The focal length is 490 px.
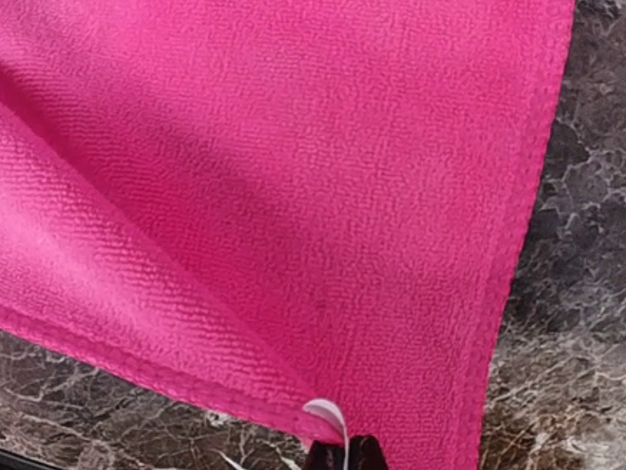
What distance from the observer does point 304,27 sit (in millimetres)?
113

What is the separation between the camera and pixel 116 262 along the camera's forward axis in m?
0.112

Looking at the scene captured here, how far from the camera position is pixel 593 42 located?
0.112 meters

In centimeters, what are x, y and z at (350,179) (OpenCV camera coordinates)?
(0.9, -1.4, 12.2)

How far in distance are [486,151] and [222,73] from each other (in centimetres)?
7.0

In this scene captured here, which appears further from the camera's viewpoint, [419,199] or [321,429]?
[419,199]

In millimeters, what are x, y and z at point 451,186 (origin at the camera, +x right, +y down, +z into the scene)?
(35, -12, 121)

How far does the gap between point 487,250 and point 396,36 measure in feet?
0.198

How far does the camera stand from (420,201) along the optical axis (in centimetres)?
12.2

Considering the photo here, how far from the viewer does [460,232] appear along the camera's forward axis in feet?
0.406

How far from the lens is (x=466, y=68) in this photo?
11.3cm

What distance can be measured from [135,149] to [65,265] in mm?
36

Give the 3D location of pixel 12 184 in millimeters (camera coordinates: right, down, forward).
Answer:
(-79, -12, 112)

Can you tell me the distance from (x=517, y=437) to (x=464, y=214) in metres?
0.090

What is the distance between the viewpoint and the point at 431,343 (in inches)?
5.09

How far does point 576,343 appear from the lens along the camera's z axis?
5.54 inches

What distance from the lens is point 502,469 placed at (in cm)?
15.9

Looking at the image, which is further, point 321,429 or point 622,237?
point 622,237

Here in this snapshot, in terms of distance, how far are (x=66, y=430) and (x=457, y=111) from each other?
18.4 cm

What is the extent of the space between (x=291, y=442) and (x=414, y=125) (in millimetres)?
113
